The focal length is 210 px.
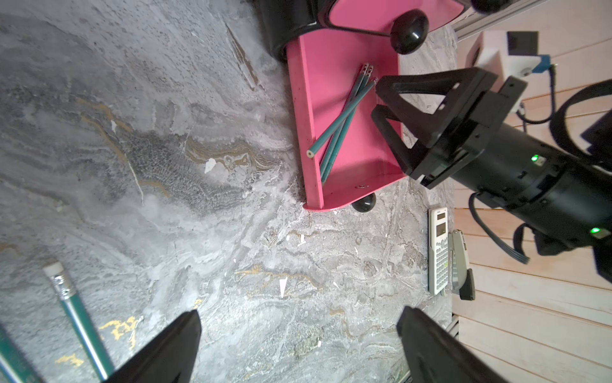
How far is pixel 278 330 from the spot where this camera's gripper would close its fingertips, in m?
0.145

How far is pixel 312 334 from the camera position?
0.245 metres

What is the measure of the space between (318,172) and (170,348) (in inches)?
6.09

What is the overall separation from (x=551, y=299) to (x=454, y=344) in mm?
668

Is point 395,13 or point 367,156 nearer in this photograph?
point 395,13

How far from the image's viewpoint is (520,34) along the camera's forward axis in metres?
0.189

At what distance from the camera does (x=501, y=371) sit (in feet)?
1.727

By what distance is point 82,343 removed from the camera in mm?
128

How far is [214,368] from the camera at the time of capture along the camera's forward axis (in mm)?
176

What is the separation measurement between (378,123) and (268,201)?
14.8 cm

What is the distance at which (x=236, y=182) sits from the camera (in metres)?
0.187

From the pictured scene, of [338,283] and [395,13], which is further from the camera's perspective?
[338,283]

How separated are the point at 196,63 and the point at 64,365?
20.0cm

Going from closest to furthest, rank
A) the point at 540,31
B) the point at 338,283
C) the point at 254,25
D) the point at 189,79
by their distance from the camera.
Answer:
the point at 189,79 < the point at 254,25 < the point at 338,283 < the point at 540,31

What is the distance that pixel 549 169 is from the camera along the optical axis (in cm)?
16.0

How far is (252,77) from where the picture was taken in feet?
0.638

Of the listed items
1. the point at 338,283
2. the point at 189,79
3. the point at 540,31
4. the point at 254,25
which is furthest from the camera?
the point at 540,31

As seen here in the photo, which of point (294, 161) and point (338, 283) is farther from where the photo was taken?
point (338, 283)

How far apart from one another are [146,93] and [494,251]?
2.427 feet

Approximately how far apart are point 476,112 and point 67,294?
0.949ft

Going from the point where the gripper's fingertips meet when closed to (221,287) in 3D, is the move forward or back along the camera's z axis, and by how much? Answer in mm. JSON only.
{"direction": "forward", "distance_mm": 84}

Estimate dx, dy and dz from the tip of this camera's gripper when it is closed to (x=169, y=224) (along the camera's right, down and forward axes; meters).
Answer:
(-0.095, -0.030, 0.060)

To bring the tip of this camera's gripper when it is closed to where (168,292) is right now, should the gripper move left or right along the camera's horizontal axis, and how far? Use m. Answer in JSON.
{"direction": "left", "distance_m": 0.096}

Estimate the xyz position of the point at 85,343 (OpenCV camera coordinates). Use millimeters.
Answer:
(-130, 84, 128)

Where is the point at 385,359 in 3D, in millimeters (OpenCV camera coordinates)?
(139, 250, 348)

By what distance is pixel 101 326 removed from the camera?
5.23 inches

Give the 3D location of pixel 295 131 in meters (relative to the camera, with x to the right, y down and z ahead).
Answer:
(-0.006, -0.062, 0.225)
